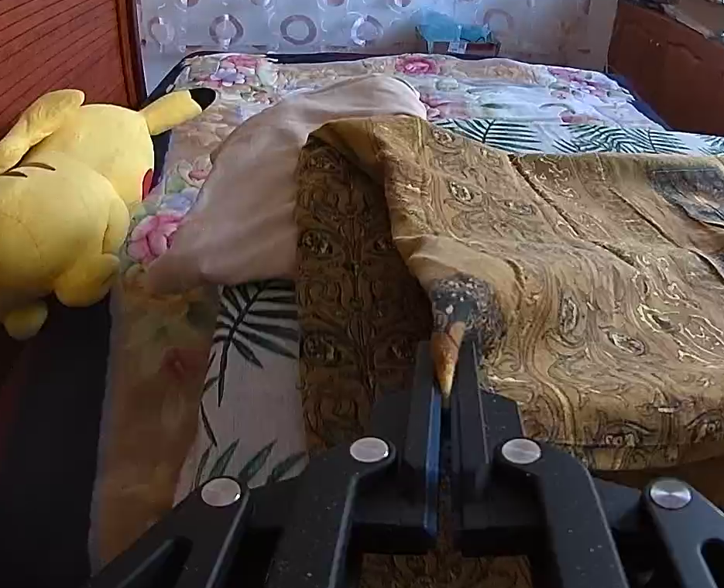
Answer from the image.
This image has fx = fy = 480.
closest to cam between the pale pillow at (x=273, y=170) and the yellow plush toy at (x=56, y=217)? the pale pillow
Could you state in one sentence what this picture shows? The picture shows a black gripper pinching a golden-brown patterned cloth on a bed, with yellow plush material to the left.
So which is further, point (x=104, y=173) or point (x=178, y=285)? point (x=104, y=173)
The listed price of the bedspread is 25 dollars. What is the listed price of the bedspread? 25 dollars
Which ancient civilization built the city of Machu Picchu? The Inca civilization
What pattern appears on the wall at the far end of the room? The wall has a pattern of rings on a pale background.
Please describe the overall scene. The scene shows a bed covered with several patterned fabrics, including floral, leafy and golden-brown designs. Yellow plush material is visible on the left, and a pale pink fabric item lies near the middle. In the foreground, a black gripper is holding part of the golden-brown cloth.
